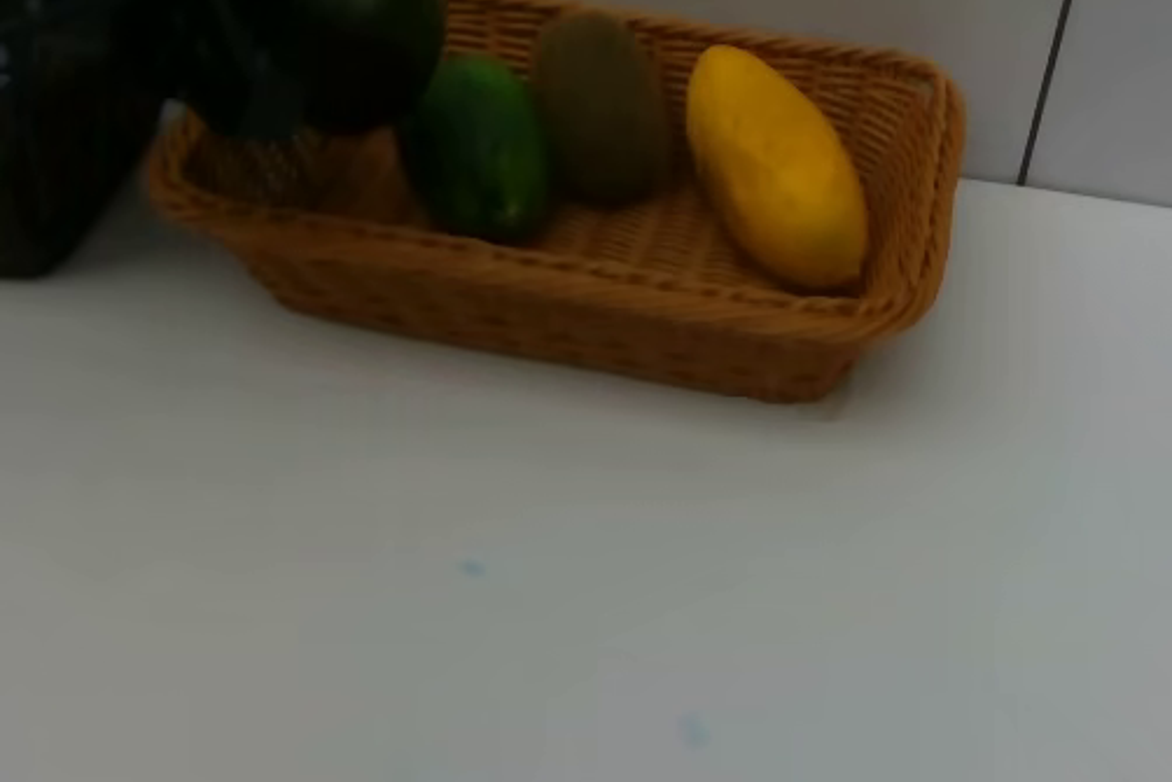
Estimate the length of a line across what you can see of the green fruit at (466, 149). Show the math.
Physical size ≈ 5.9 cm
Opposite edges: (400, 149), (545, 149)
Size in pixels = 545 - 400 = 145 px
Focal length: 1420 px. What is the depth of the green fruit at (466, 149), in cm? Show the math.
Depth = focal length * physical size / size in pixels = 1420 * 5.9 / 145 = 57.8 cm
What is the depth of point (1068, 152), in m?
0.667
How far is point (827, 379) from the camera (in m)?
0.548
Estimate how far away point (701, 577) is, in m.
0.501
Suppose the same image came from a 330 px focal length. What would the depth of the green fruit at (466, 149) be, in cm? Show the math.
Depth = focal length * physical size / size in pixels = 330 * 5.9 / 145 = 13.4 cm
